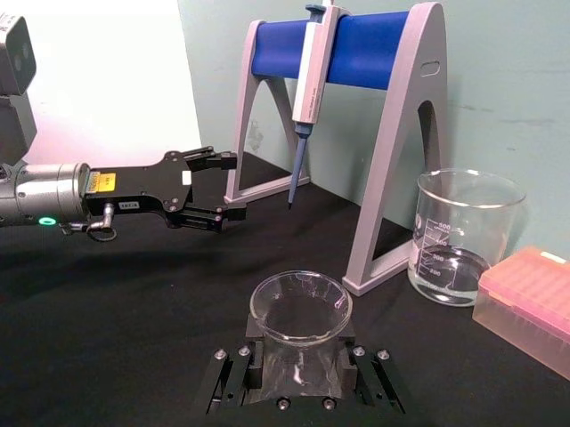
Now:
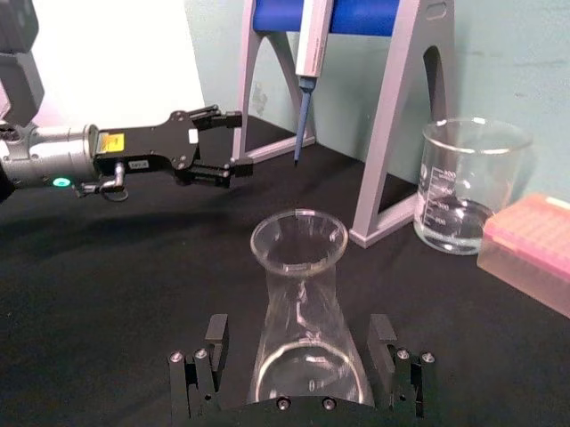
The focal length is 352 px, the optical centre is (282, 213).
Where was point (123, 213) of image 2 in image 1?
[111, 251]
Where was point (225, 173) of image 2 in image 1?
[217, 217]
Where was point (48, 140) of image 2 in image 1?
[37, 178]
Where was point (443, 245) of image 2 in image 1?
[438, 296]
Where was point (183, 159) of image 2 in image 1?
[175, 202]
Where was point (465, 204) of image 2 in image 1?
[459, 253]
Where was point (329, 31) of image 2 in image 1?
[326, 81]
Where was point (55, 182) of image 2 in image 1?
[41, 221]
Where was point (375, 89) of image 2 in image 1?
[369, 134]
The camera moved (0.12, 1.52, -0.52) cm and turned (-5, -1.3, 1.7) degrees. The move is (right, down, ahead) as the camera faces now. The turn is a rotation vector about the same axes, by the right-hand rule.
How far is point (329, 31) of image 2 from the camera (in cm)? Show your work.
Match in image 1: (326, 81)
Lens distortion: small
Corrected for the turn = (326, 81) rotated by (5, 1.3, -1.7) degrees = (331, 43)
Parallax in y = 43 - 31 = 12 px
Pixels from centre = 43 - 213 = -170 px
Depth = (focal length * move down - pixels from centre * move ahead) / parallax = (352 * 1.52 - (-170) * (-0.52)) / 12 = (535.04 - 88.4) / 12 = 446.64 / 12 = 37.2 cm
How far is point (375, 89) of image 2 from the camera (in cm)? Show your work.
Match in image 1: (369, 134)
Lens distortion: small
Corrected for the turn = (369, 134) rotated by (5, 1.3, -1.7) degrees = (377, 98)
Parallax in y = 98 - 89 = 9 px, too small to triangulate
Estimated depth ≈ 49.8 cm
